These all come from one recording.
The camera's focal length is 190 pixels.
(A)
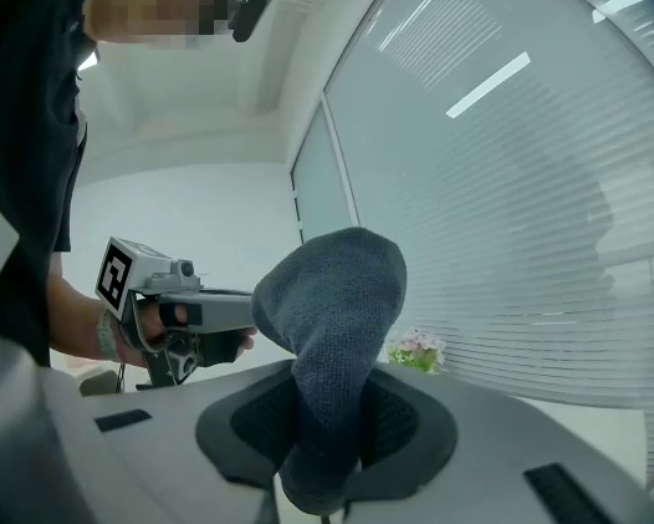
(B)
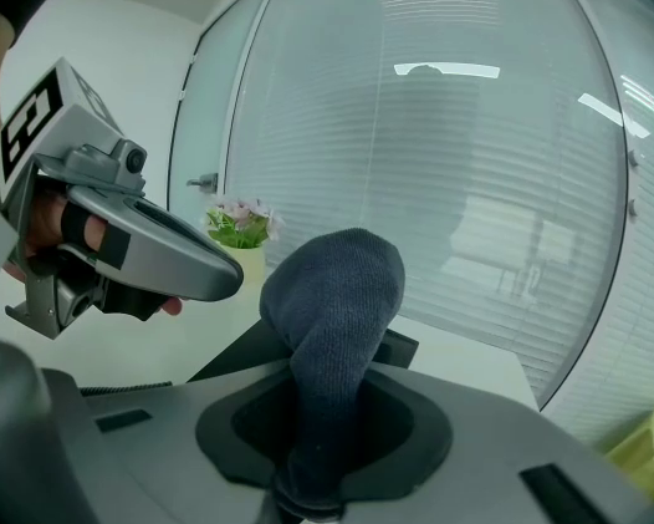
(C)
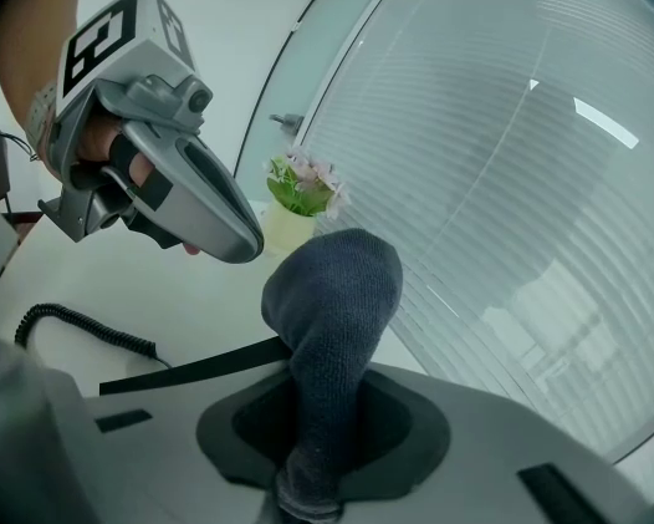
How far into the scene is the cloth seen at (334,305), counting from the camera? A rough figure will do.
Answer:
8 centimeters
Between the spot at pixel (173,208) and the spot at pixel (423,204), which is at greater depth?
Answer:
The spot at pixel (423,204)
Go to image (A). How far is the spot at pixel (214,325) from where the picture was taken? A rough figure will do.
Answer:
14 centimeters
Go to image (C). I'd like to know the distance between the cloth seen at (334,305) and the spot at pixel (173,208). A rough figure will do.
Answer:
10 centimeters
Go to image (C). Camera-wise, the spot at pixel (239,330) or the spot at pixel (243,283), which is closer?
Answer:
The spot at pixel (239,330)
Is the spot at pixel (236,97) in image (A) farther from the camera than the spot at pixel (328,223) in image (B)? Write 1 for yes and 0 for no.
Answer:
1
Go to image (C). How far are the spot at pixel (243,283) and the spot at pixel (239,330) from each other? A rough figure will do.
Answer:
8 centimeters
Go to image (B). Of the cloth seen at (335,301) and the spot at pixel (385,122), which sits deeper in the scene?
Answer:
The spot at pixel (385,122)
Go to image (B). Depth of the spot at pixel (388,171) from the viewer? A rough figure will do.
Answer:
35 centimeters
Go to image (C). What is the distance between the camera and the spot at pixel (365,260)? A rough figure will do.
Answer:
10 centimeters
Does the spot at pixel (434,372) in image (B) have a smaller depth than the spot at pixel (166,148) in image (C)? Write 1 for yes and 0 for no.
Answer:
0
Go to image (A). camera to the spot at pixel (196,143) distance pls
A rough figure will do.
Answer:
161 centimeters
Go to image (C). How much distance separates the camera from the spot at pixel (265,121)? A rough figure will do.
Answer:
93 centimeters
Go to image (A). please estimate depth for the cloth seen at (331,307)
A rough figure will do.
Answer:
8 centimeters
